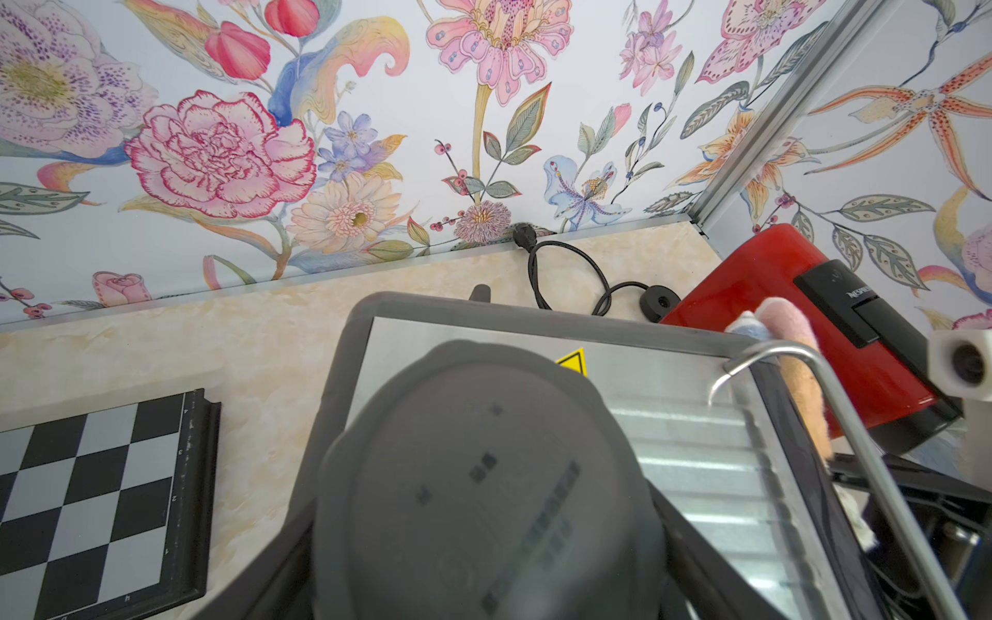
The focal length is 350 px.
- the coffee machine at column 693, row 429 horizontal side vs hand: right
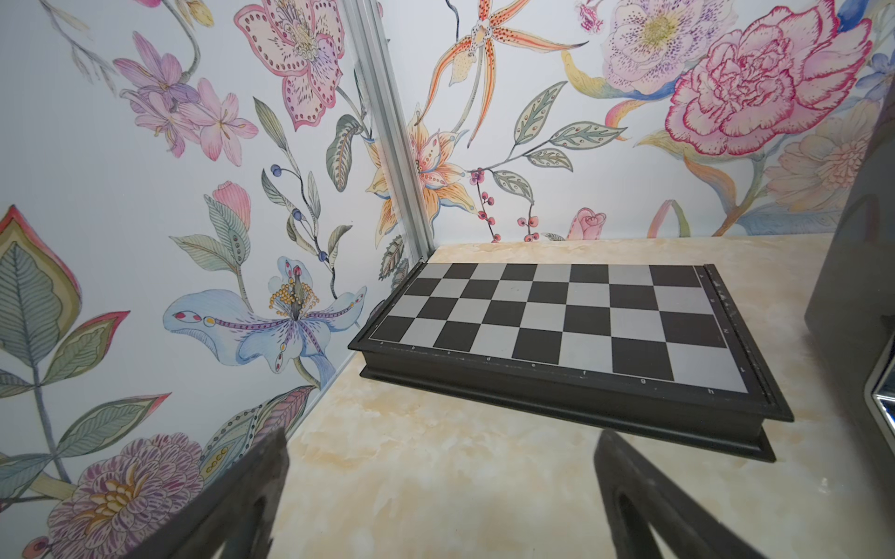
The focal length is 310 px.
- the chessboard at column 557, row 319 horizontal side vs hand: right
